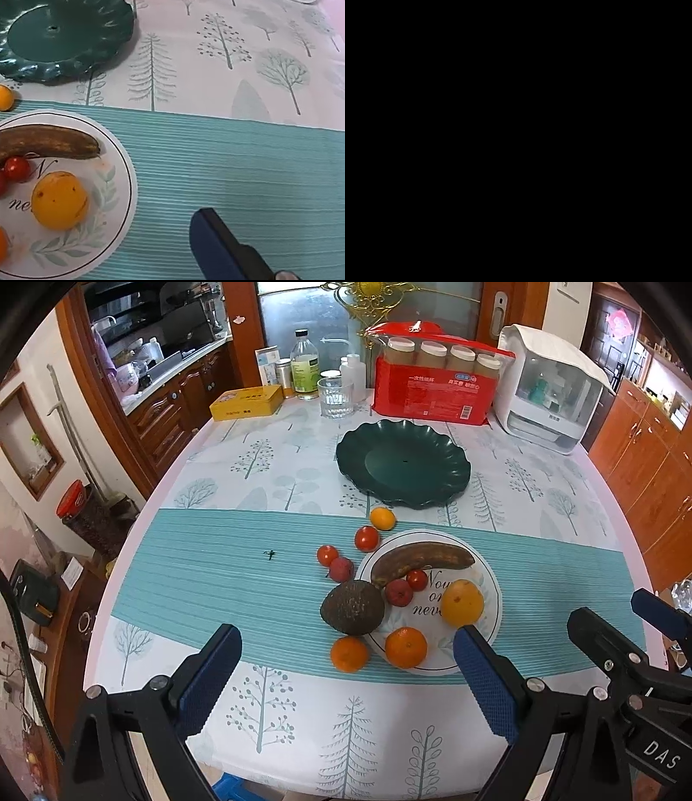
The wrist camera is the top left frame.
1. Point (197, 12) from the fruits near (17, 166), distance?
distance from point (197, 12) to the fruits near (17, 166) is roughly 38.6 centimeters
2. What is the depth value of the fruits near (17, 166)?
Looking through the camera, the fruits near (17, 166) is about 30.3 centimeters away.
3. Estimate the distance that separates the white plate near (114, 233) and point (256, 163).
In the real scene, the white plate near (114, 233) and point (256, 163) are separated by 18.3 centimeters, point to point.
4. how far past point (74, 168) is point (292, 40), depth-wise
Taking point (74, 168) as the reference, point (292, 40) is farther away by 19.0 centimeters.
